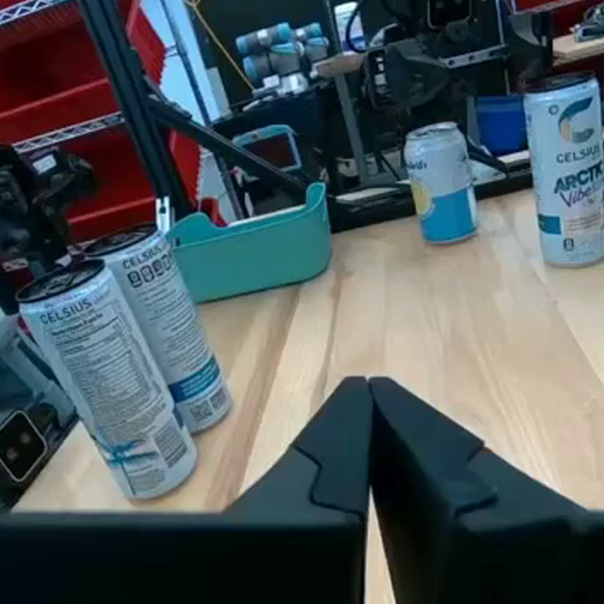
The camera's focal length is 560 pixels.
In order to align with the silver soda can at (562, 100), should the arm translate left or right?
Right
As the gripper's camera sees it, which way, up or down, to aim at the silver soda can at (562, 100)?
Up
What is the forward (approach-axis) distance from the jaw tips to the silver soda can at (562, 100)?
363 mm
